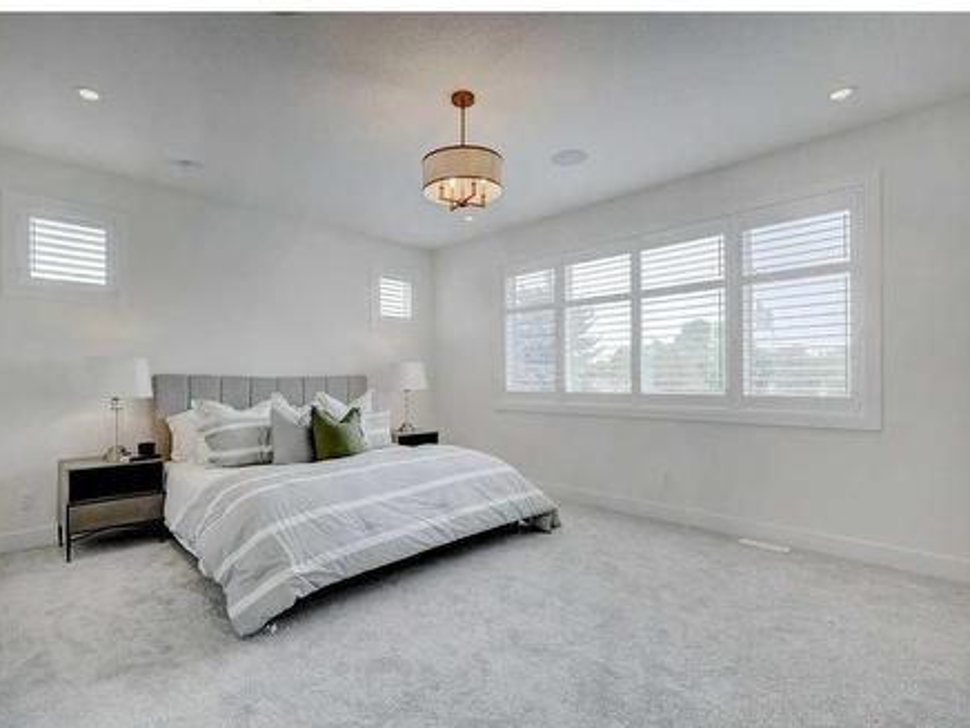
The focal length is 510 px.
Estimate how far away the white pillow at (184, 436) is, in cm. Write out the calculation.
Edge pixels: (184, 410), (190, 463)
Physical size ≈ 39.4 cm
Size in the image = √((190 − 184)² + (463 − 410)²) = 53 px
Depth = focal length × physical size ÷ size in the image = 510 × 39.4 ÷ 53 = 379.1 cm
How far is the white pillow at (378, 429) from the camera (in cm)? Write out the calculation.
Edge pixels: (376, 411), (376, 449)
Physical size ≈ 31.3 cm
Size in the image = 449 − 411 = 38 px
Depth = focal length × physical size ÷ size in the image = 510 × 31.3 ÷ 38 = 420.1 cm
